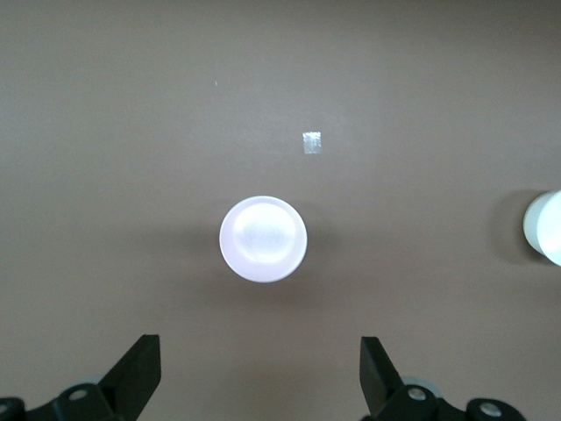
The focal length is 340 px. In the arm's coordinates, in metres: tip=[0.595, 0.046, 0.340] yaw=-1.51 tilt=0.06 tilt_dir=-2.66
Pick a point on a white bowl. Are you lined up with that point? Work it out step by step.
White bowl: at (264, 237)
Going straight down, the gripper lands at: (270, 222)
Gap right in the picture ≈ -0.009 m
Gap up in the picture ≈ -0.022 m
Picture right, in the arm's axes = (cos(yaw), sin(yaw)) = (cos(-1.51), sin(-1.51)) = (0.061, -0.998)
Picture up, in the arm's axes = (-sin(yaw), cos(yaw)) = (0.998, 0.061)
Move = gap right · picture right + gap up · picture up = -0.009 · (0.061, -0.998) + (-0.022) · (0.998, 0.061) = (-0.023, 0.008) m
New position = tip + move = (0.595, 0.046) + (-0.023, 0.008) = (0.572, 0.054) m
Distance to move = √((-0.023)² + 0.008²) = 0.024 m
Lined up (within 0.02 m)? 0.024 ≥ 0.02, so no
